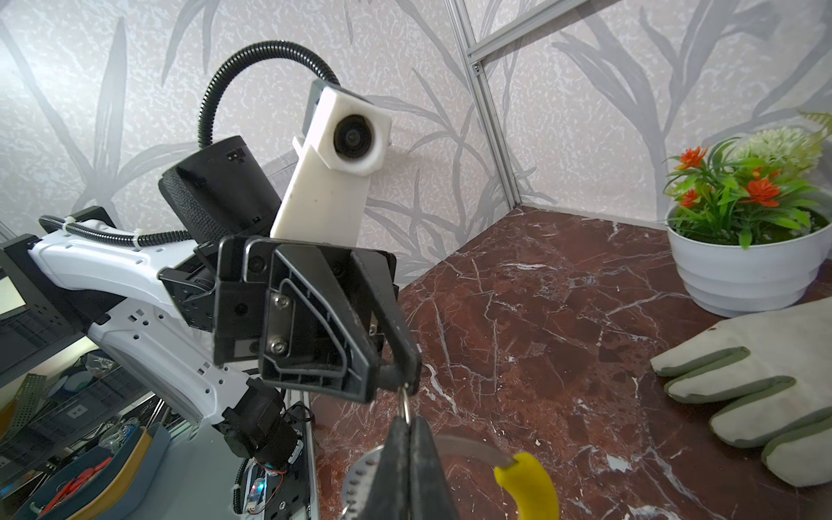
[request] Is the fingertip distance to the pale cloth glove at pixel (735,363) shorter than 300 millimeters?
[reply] no
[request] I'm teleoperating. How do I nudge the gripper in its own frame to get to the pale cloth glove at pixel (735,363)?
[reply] right by 346 millimeters, then down by 137 millimeters, then forward by 162 millimeters
